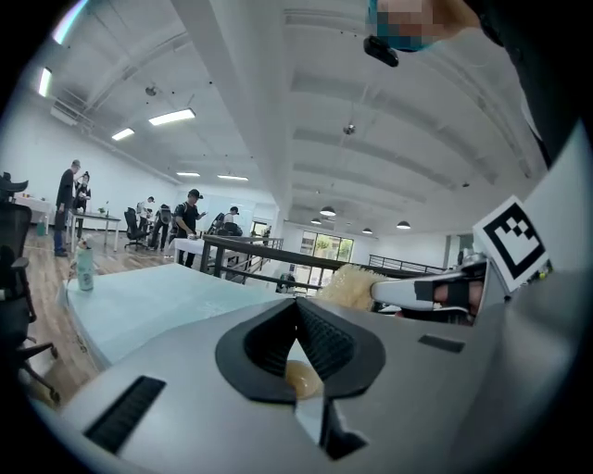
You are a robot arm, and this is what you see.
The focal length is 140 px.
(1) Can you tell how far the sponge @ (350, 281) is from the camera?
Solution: 0.6ft
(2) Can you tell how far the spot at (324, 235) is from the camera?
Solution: 19.7ft
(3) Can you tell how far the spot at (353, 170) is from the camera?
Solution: 12.9ft
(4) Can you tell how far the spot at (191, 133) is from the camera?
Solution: 9.1ft
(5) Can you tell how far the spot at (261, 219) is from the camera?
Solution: 17.1ft
